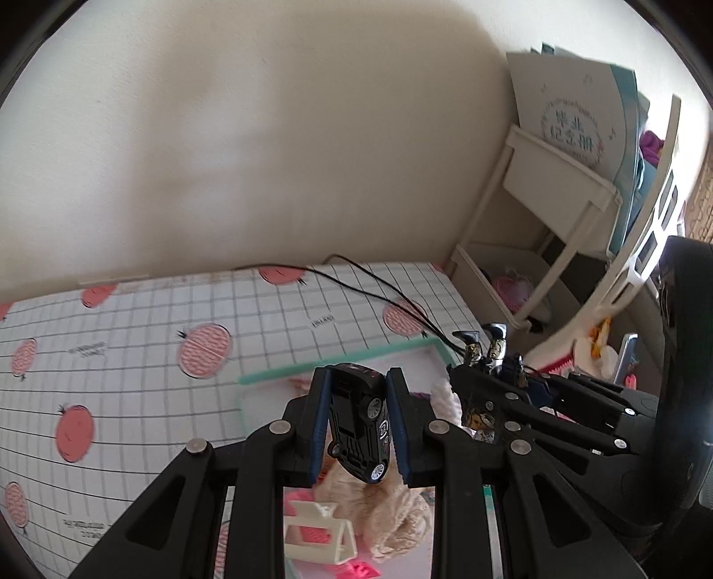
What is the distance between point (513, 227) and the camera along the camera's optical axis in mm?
547

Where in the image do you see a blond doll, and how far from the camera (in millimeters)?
[392, 512], 155 millimeters

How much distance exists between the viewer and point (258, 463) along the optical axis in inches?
2.42

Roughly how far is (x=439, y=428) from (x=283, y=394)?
0.204 metres

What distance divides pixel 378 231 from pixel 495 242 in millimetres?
302

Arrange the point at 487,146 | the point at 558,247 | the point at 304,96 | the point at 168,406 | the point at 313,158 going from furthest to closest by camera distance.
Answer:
the point at 558,247 > the point at 487,146 > the point at 313,158 > the point at 304,96 > the point at 168,406

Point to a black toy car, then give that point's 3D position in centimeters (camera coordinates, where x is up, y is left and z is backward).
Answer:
[362, 423], at (-5.2, -0.3, -11.2)

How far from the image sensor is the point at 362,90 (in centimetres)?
27.6

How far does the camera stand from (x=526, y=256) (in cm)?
61.0

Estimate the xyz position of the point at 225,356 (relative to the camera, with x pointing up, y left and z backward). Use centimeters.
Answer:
(-5.4, 13.9, -26.6)

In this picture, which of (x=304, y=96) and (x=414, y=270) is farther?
(x=414, y=270)

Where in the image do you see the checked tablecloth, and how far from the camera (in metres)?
(134, 356), 0.228 metres

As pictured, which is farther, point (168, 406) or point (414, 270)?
point (414, 270)

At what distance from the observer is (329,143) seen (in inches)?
12.82

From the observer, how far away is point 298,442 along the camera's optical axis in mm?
74

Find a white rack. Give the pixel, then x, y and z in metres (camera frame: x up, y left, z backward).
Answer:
(548,214), at (0.139, -0.292, -0.323)

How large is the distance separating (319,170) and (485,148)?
0.292m

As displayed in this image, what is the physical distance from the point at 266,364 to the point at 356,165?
0.973ft

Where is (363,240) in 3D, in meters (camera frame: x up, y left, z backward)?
(0.115, -0.012, -0.470)

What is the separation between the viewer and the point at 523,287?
47.3 cm

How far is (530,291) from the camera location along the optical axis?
1.571ft
